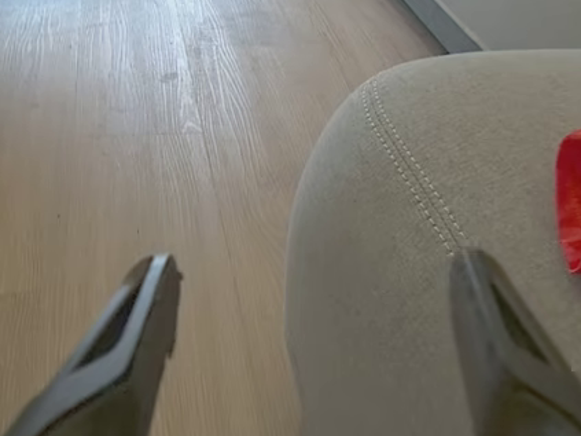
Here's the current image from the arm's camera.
The spot at (x=504, y=396) and the spot at (x=326, y=242): which of them is farther from the lens?
=> spot at (x=326, y=242)
Along the camera's optical axis, how much farther is the spot at (x=142, y=240) than the spot at (x=349, y=314), in centimetres? Number only.
=> 39.5
What's nearer the camera in this picture, the spot at (x=172, y=140) or the spot at (x=18, y=11)?
=> spot at (x=172, y=140)
Is the spot at (x=367, y=146) out past 50 centimetres from the camera?
=> No
If you stretched a string from the spot at (x=172, y=140) straight to the spot at (x=326, y=242), how long would it be, in centimetres? Number only.
=> 56.2
